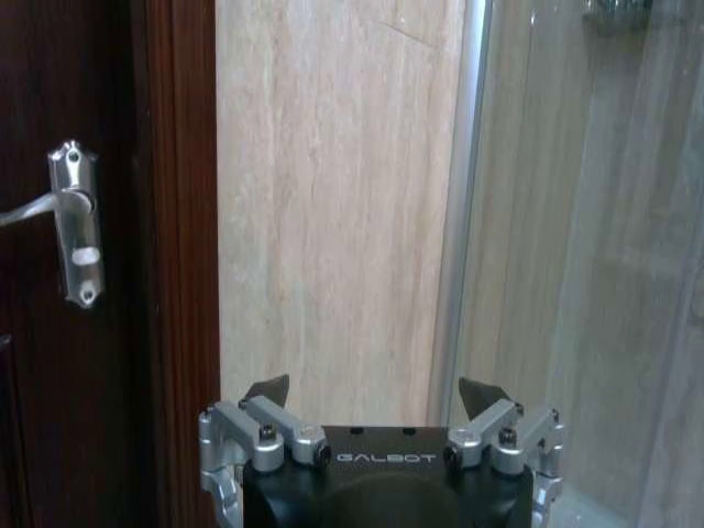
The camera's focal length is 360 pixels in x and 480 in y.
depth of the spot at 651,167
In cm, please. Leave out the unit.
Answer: 53.7
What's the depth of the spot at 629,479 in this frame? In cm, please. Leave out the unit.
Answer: 57.5
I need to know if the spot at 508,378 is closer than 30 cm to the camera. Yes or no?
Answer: no
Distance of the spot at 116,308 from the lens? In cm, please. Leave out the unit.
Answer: 45.3
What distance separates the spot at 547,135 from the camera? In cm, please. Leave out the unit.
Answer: 63.7
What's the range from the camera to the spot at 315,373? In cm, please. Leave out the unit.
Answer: 58.0
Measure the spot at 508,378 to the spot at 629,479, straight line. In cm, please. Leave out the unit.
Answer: 21.3
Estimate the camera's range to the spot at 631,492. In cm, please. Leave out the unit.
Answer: 57.4
